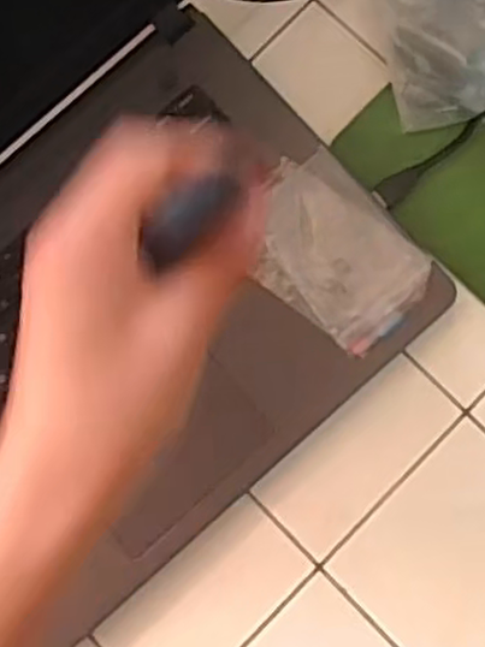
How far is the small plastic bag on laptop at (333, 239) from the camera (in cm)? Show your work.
Edges: (279, 164), (418, 302)
True span ≈ 11.2 cm
Span in the image = √((418 − 279)² + (302 − 164)²) = 196 px
Focal length ≈ 850 px
Depth = focal length × true span / span in the image = 850 × 11.2 / 196 = 48.6 cm
